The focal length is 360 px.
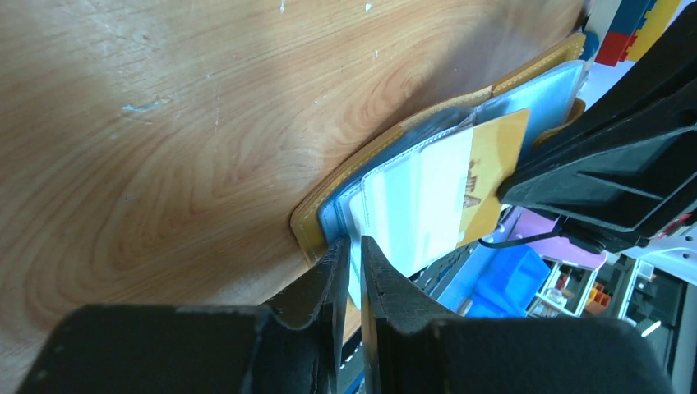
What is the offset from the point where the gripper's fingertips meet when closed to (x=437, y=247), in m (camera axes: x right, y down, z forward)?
(0.045, 0.007, 0.039)

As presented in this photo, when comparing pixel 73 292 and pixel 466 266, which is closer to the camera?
pixel 73 292

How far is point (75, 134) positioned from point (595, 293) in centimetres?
524.7

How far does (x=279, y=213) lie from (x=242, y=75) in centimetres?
4.7

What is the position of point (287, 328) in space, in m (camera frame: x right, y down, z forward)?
(-0.008, 0.015, 0.040)

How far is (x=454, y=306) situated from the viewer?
2.186ft

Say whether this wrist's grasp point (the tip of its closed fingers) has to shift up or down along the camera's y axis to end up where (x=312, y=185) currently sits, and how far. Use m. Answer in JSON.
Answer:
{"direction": "up", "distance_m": 0.023}

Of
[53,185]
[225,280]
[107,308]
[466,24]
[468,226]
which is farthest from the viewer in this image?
[468,226]

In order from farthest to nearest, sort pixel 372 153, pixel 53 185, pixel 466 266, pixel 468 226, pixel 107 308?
pixel 466 266
pixel 468 226
pixel 372 153
pixel 53 185
pixel 107 308

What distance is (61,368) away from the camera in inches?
1.18

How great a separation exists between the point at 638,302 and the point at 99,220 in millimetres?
5584

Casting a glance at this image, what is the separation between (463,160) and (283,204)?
0.082 metres

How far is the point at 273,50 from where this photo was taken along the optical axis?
0.084 m

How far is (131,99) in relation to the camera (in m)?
0.065

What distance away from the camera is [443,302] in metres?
0.506

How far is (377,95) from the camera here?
0.417ft

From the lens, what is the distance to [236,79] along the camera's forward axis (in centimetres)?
7.9

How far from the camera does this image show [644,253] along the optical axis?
1.281 ft

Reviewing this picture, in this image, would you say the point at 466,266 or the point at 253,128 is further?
the point at 466,266

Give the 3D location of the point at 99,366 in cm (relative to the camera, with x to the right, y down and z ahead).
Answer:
(-2.2, 1.4, 3.0)

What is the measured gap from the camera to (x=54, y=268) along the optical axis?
0.222 feet

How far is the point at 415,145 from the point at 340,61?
0.151ft

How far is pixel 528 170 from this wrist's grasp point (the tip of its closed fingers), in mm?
94

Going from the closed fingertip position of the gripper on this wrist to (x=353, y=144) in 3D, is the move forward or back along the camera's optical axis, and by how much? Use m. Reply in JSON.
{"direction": "back", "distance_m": 0.019}

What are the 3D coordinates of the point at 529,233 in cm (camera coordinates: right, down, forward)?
(39.7, 7.5, 80.3)

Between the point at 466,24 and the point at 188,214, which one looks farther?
the point at 466,24

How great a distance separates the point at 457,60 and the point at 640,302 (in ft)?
17.996
